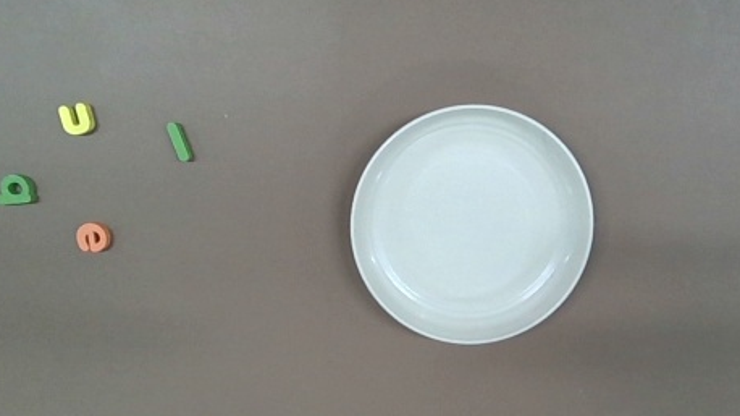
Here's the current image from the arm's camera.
<question>I'm curious how wide the beige plate is. A rough figure will do.</question>
<answer>20 cm</answer>
<question>Along the viewing direction, how far away is the beige plate? A rough figure will do.</question>
<answer>53 cm</answer>
